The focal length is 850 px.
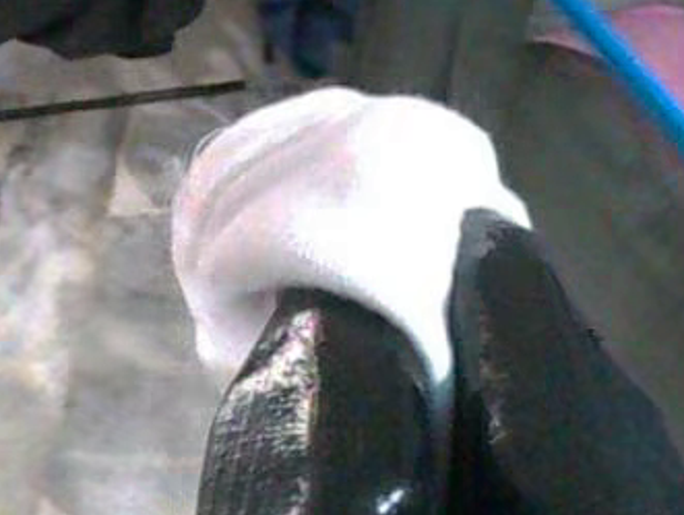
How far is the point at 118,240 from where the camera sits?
111.5 centimetres

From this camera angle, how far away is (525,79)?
0.91 meters

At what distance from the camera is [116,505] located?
0.87 meters

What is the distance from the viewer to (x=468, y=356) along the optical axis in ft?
0.21

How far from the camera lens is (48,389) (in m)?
0.94

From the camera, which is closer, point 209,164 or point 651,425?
point 651,425

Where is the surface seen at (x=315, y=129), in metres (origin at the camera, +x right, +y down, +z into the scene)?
(-0.003, -0.013, 0.083)

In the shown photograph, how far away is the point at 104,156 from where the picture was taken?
1.22 metres

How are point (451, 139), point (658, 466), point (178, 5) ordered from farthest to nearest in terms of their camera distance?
point (178, 5) → point (451, 139) → point (658, 466)

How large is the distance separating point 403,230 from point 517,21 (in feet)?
2.94

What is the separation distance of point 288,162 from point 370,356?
0.082ft

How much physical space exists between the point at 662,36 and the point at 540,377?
0.83 m

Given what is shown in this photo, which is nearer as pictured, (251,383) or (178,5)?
(251,383)

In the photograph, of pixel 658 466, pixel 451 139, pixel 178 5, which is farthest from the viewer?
pixel 178 5

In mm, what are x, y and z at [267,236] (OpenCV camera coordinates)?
(-7, -2, 73)

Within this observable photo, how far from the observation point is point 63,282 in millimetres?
1049

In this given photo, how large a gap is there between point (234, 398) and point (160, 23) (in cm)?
76.1

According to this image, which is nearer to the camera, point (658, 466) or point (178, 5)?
point (658, 466)

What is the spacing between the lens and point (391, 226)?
2.74 inches

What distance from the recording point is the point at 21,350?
0.97m

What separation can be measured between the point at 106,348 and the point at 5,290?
0.15 m

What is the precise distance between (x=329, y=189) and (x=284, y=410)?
21mm

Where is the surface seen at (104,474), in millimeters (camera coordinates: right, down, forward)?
(-247, 223, 891)
